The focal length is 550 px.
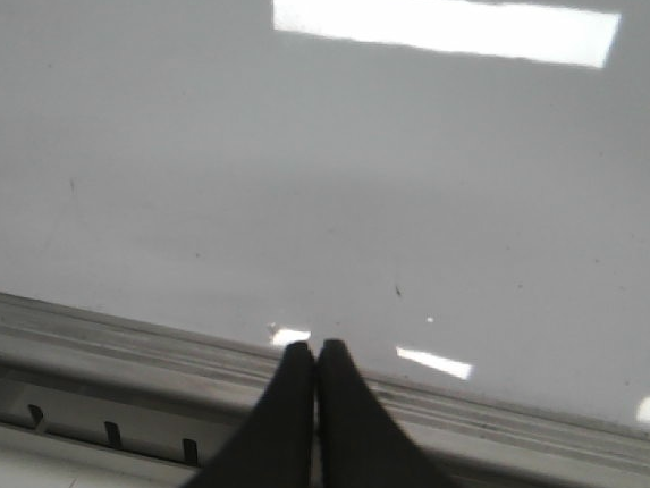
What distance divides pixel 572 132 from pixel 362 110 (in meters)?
0.07

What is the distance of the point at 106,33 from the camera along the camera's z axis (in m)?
0.19

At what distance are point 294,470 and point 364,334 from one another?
0.10 metres

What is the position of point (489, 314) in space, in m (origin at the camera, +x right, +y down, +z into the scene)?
(0.052, 0.022, 0.177)

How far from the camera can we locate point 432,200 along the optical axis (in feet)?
0.60

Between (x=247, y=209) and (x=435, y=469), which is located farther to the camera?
(x=247, y=209)

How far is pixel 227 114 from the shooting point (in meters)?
0.19

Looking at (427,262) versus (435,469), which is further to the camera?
(427,262)

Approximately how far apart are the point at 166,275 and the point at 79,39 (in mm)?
85

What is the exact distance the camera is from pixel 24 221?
0.18 meters

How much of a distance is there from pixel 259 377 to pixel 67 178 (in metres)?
0.09

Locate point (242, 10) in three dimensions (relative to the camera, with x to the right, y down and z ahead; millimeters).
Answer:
(-28, -79, 187)

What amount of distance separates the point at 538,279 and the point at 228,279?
99 mm

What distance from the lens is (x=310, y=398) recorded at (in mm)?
91

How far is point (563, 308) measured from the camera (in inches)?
7.00

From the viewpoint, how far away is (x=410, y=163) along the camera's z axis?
0.606 feet

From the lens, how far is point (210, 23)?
0.613 ft

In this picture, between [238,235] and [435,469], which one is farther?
[238,235]

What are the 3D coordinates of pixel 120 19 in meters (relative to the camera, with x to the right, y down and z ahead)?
(-0.069, -0.076, 0.186)

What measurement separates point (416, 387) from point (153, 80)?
132mm

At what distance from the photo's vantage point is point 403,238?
181 mm
